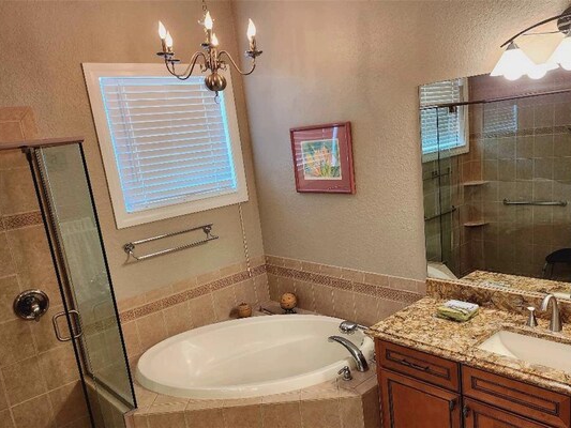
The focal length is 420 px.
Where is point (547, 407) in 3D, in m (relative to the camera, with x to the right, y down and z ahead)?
(0.92, 0.68, 1.46)

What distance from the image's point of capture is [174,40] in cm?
289

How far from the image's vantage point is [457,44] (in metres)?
2.08

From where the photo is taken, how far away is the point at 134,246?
285 centimetres

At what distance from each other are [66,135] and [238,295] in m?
1.70

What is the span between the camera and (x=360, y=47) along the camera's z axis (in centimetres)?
248

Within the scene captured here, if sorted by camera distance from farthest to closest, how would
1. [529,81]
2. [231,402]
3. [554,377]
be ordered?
[231,402] → [529,81] → [554,377]

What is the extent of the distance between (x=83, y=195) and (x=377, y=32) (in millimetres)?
1849

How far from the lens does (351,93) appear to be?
258 cm

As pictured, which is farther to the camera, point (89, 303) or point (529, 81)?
point (89, 303)

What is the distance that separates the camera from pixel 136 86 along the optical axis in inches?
109

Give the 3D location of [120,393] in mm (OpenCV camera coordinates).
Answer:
(-949, 1033, 2417)

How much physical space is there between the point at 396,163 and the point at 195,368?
77.2 inches

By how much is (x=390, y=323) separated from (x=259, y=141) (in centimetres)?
182

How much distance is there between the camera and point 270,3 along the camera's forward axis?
2.90 meters

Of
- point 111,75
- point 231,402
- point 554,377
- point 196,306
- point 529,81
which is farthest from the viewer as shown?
point 196,306

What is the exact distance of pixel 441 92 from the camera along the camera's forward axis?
85.7 inches

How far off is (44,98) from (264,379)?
7.46ft

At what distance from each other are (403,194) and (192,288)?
1.69 meters

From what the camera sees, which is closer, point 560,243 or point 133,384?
point 560,243

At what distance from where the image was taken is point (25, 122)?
2.39 metres

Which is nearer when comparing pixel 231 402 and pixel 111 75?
pixel 231 402

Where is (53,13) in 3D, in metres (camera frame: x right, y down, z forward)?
(-1.35, -1.17, 2.45)
